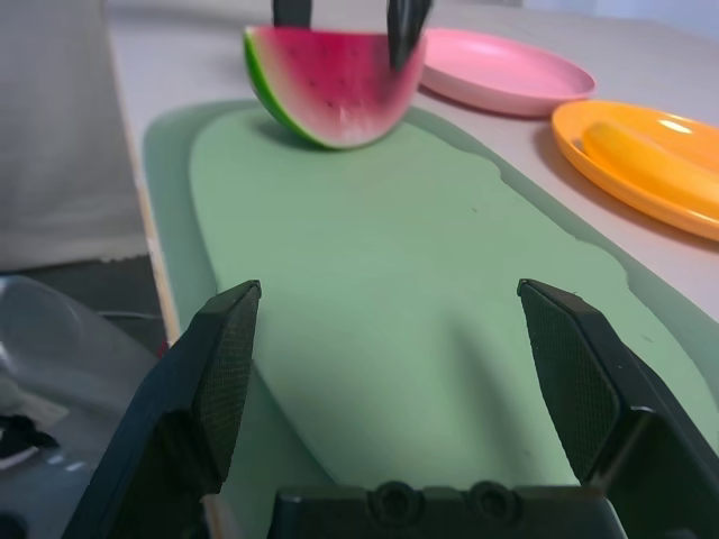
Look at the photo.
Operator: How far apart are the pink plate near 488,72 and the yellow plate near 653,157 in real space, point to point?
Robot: Approx. 8.1 inches
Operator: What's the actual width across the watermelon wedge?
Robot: Approx. 2.5 inches
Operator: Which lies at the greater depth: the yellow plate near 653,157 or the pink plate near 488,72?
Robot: The pink plate
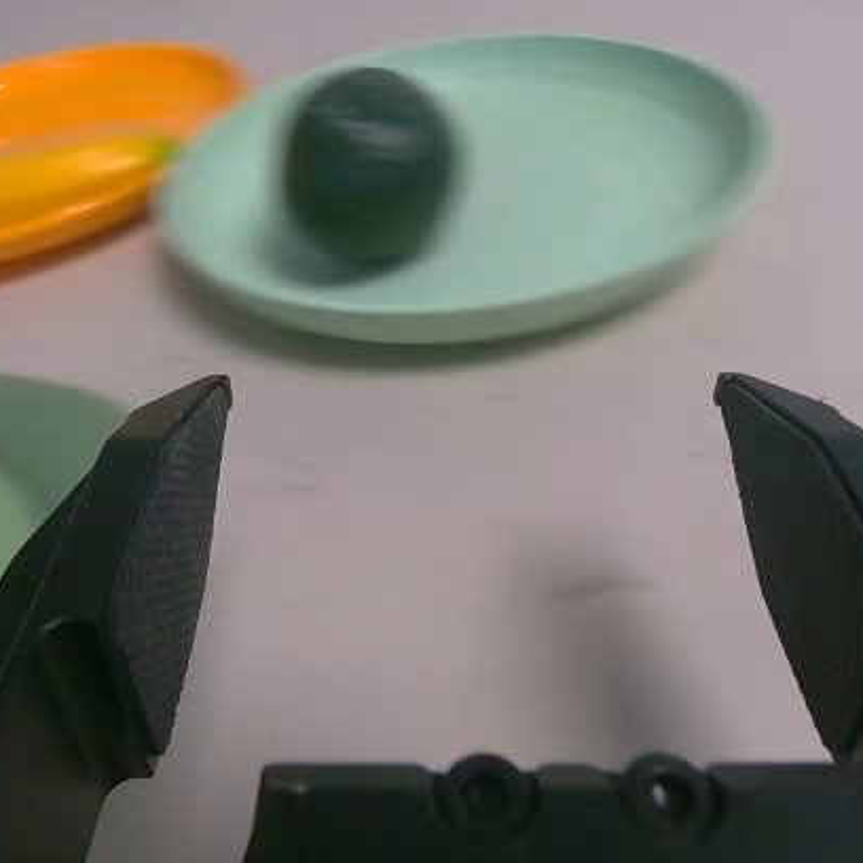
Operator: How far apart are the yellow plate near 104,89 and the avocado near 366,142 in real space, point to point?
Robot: Approx. 8.5 inches
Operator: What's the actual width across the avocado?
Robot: Approx. 1.8 inches
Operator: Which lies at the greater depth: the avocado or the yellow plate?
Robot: The yellow plate
